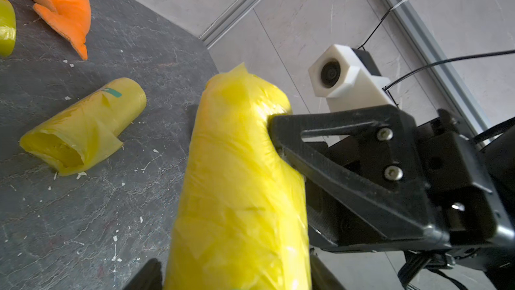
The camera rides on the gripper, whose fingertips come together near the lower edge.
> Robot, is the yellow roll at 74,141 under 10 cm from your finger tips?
No
